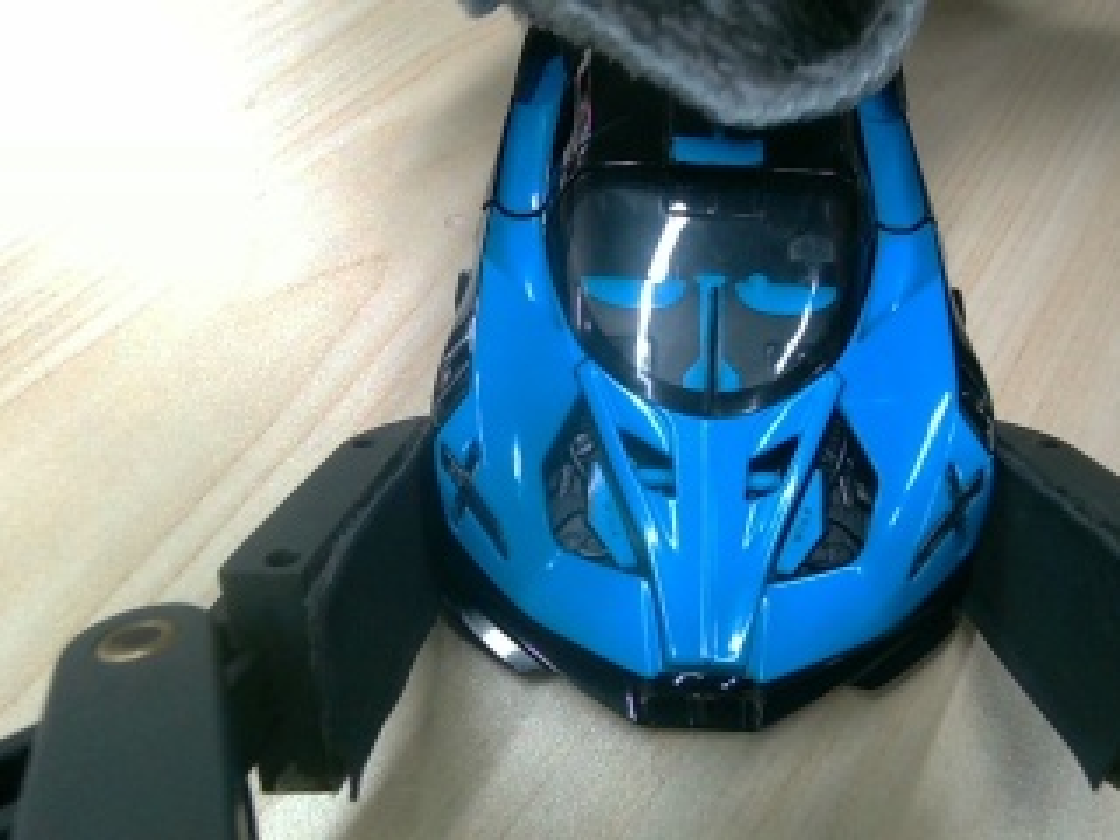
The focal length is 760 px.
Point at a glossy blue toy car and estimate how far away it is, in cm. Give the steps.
Location: (712, 414)
Endpoints: (447, 358), (991, 435)
Apparent span = sqrt((991 - 447)^2 + (435 - 358)^2) = 549 px
Physical span ≈ 6.1 cm
Depth = focal length * physical span / apparent span = 760 * 6.1 / 549 = 8.4 cm
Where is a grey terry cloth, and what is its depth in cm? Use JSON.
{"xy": [768, 61], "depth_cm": 8.7}
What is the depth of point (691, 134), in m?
0.093
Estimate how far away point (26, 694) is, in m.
0.097
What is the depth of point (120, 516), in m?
0.109
